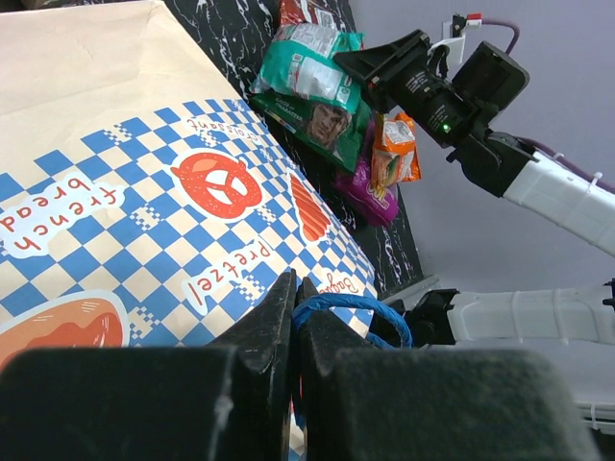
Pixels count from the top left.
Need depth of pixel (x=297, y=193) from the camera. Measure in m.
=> about 0.265 m
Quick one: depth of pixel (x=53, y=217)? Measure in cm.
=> about 16.1 cm
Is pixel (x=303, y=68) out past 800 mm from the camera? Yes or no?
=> no
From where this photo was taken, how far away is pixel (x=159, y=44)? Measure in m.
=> about 0.260 m
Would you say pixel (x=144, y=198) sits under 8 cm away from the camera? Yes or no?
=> no
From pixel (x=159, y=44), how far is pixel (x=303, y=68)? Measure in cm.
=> about 29.5 cm
